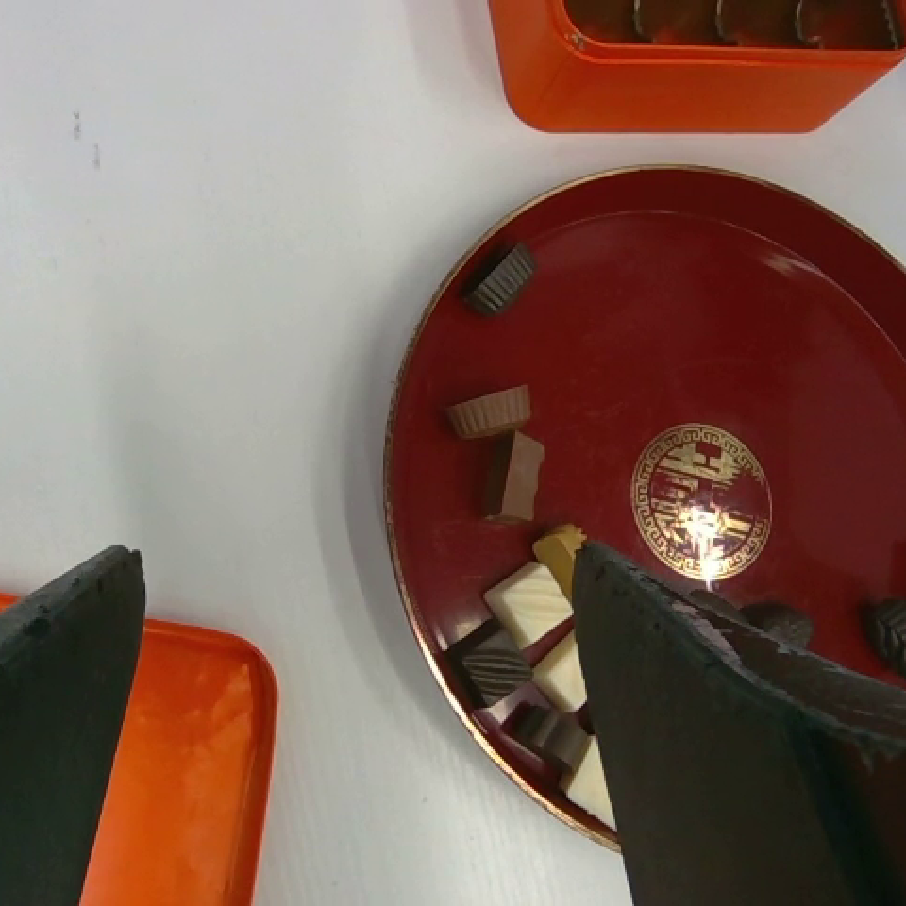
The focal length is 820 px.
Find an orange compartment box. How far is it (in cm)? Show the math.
Position in the image: (584, 83)
Edge pixels: (501, 66), (895, 66)
Apparent size = 895 − 501 = 394 px
Real size ≈ 18.3 cm
Distance = focal length × real size / apparent size = 820 × 18.3 / 394 = 38.1 cm
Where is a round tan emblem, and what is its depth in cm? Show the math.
Position in the image: (701, 489)
Edge pixels: (647, 447), (756, 556)
Apparent size = √((756 − 647)² + (556 − 447)²) = 154 px
Real size ≈ 6.9 cm
Distance = focal length × real size / apparent size = 820 × 6.9 / 154 = 36.7 cm
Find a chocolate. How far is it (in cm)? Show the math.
Position in the image: (516, 457)
Edge pixels: (506, 522), (522, 433)
Apparent size = √((522 − 506)² + (522 − 433)²) = 90 px
Real size ≈ 3.7 cm
Distance = focal length × real size / apparent size = 820 × 3.7 / 90 = 33.7 cm
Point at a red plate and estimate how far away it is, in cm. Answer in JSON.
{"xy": [721, 331], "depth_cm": 38.3}
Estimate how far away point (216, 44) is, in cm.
36.2
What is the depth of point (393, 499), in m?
0.315
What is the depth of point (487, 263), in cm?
34.8
